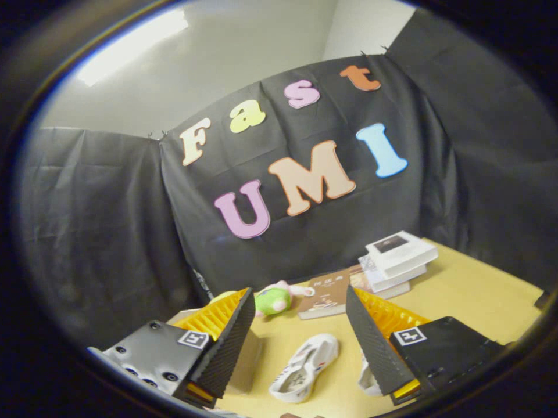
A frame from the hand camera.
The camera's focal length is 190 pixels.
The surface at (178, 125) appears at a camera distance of 123 cm.
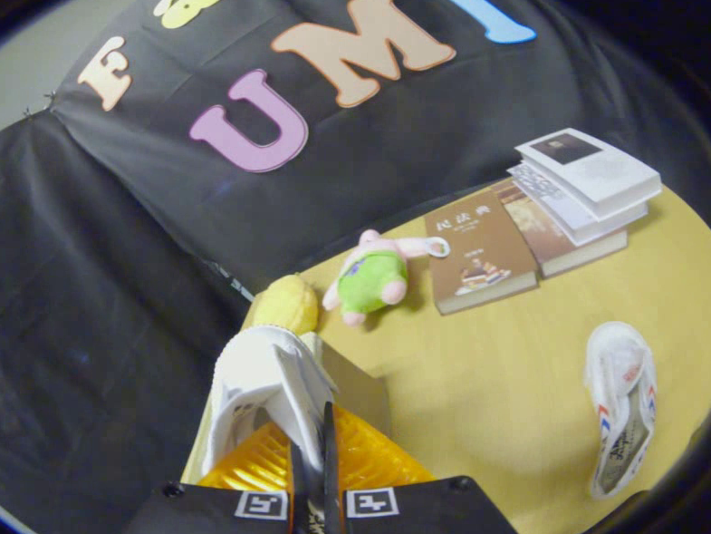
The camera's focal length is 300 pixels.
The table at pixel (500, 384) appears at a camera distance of 32 cm.
